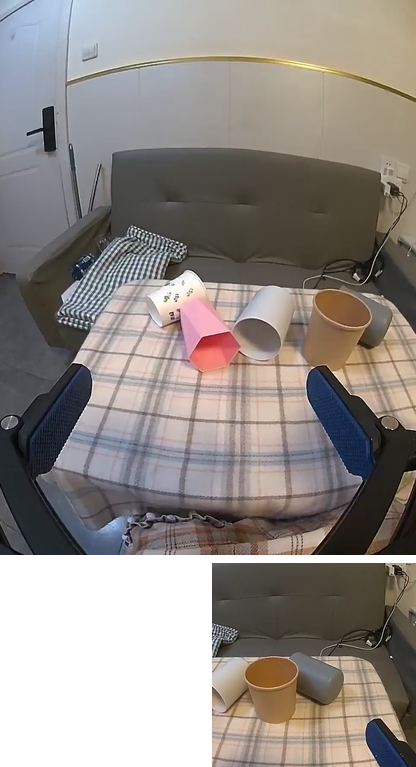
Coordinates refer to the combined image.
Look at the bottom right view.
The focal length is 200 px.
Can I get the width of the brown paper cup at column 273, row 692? around 7.2 cm
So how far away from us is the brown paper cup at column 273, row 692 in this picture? around 27.8 cm
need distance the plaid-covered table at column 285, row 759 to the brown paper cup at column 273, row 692 around 10.2 cm
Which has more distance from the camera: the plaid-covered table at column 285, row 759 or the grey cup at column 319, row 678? the grey cup
